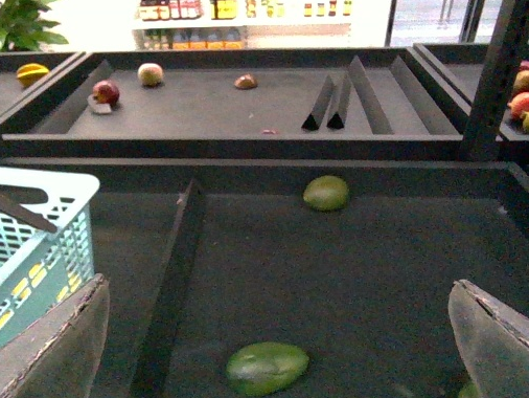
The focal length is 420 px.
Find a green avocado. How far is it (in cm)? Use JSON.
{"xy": [268, 369], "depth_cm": 49.6}
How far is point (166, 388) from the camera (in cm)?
51.6
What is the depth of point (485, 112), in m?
0.790
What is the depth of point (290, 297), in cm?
63.7
